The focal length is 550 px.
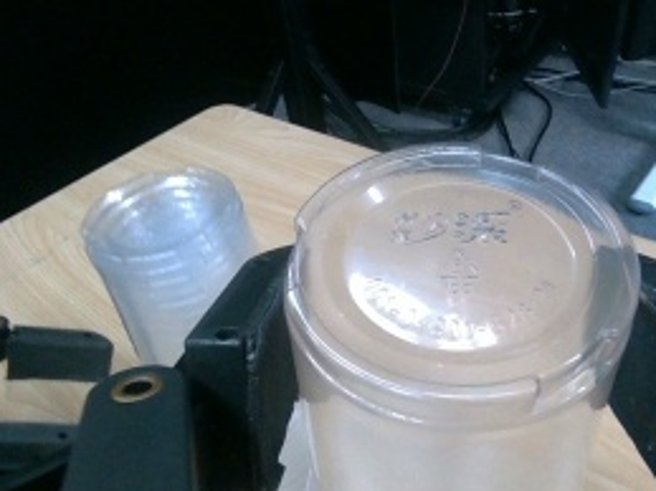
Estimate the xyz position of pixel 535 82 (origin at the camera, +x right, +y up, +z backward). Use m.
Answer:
(0.741, 0.583, -1.901)

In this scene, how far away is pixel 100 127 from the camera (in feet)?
4.312

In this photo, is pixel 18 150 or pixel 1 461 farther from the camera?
pixel 18 150

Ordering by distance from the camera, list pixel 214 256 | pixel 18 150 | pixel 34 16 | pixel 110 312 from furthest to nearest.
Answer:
1. pixel 18 150
2. pixel 34 16
3. pixel 110 312
4. pixel 214 256

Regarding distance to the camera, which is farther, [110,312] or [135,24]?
[135,24]

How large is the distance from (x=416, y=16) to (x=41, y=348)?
54.83 inches

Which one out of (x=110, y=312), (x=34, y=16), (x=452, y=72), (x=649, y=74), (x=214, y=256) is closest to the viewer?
(x=214, y=256)

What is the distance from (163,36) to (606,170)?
1200 millimetres

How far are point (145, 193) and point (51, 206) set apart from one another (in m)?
0.406

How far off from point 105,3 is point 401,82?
0.754 metres

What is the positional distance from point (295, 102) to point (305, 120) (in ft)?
0.196

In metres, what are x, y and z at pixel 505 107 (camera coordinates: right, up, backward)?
(0.599, 0.466, -1.809)

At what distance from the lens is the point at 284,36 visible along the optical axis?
1.538 meters

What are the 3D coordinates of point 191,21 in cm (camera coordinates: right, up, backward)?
(-32.4, 54.2, -139.3)

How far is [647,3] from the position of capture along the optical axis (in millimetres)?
1759

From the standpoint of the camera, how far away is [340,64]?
1.631 meters

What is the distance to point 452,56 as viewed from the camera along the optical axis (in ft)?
4.866

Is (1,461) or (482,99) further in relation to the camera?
(482,99)

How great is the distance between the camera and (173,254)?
6.86 inches

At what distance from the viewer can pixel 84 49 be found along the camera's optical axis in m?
1.221

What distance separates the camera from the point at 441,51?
1466 millimetres

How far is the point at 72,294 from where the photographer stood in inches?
17.54

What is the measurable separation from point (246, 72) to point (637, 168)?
1.122m
